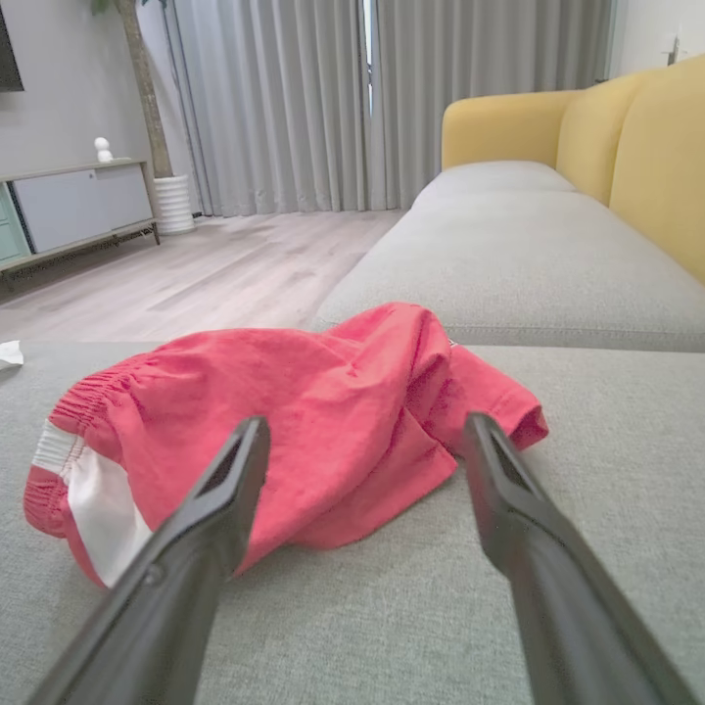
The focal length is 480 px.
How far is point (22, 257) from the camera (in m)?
2.098
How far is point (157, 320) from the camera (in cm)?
173.1
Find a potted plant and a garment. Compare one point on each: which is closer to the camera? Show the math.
Potted plant: pixel (173, 207), depth ≈ 316.4 cm
Garment: pixel (364, 390), depth ≈ 23.5 cm
Depths: 23.5 < 316.4
Closer: garment
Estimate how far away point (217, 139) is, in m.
3.645
